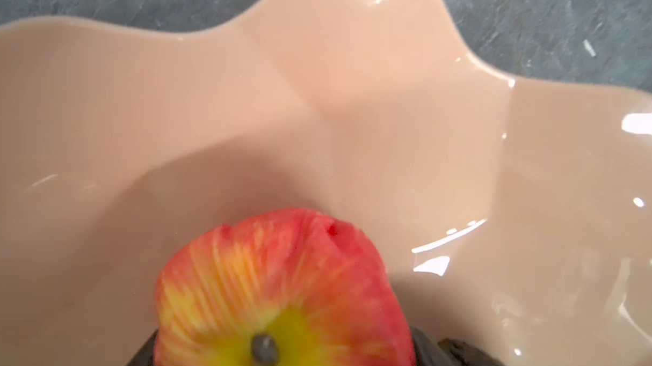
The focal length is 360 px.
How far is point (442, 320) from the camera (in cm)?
13.8
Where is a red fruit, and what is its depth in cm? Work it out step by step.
Location: (281, 284)
Opposite edges: (159, 332), (409, 332)
Size in the image = 409 − 159 = 250 px
True size ≈ 5.3 cm
Depth = focal length × true size / size in the image = 360 × 5.3 / 250 = 7.6 cm
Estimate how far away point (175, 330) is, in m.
0.074
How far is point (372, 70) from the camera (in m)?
0.114
